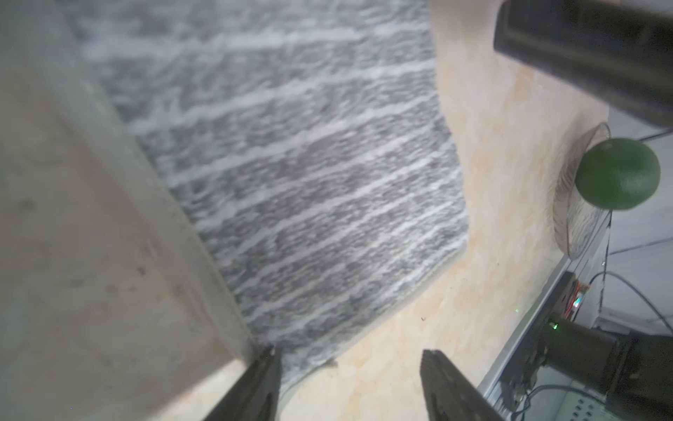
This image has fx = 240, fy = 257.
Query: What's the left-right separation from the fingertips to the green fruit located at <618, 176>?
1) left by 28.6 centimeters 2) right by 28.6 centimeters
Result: 2)
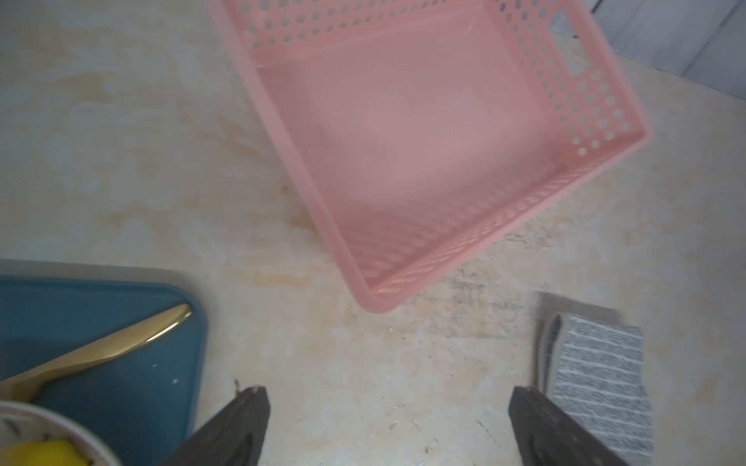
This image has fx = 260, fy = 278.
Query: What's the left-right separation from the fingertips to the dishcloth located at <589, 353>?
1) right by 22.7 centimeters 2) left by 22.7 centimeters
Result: 1)
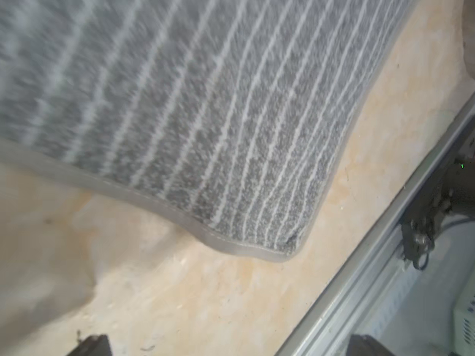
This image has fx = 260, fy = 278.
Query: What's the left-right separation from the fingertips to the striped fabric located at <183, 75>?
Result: Left by 1.2 centimeters.
